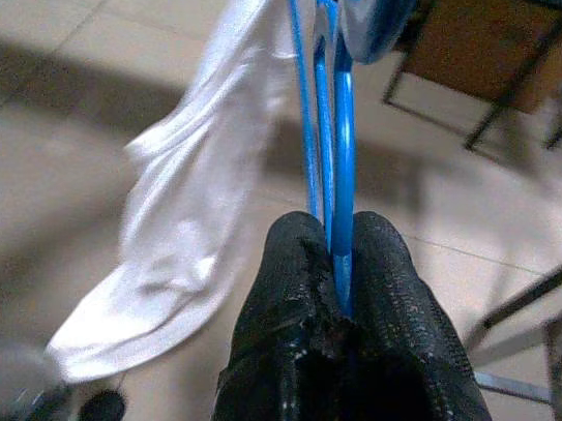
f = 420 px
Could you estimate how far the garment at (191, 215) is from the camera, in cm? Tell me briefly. In camera coordinates, the garment at (191, 215) has a depth of 38.2 centimetres.
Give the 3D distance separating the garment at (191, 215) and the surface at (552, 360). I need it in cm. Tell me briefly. The garment at (191, 215) and the surface at (552, 360) sit about 57.3 centimetres from each other.
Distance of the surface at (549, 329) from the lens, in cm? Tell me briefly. The surface at (549, 329) is at a depth of 63.1 centimetres.
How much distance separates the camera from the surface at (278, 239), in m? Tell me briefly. The range from the camera to the surface at (278, 239) is 0.077 metres.
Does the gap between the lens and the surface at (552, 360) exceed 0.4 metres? Yes.
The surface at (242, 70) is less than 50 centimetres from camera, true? Yes.
